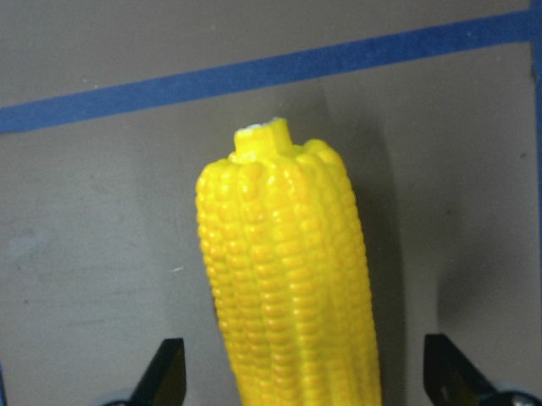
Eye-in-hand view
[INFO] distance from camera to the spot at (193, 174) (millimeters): 149
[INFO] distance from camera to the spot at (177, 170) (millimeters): 149
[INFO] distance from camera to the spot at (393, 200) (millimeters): 149
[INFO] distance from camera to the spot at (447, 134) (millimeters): 144
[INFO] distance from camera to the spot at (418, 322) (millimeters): 160
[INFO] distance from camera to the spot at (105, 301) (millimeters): 161
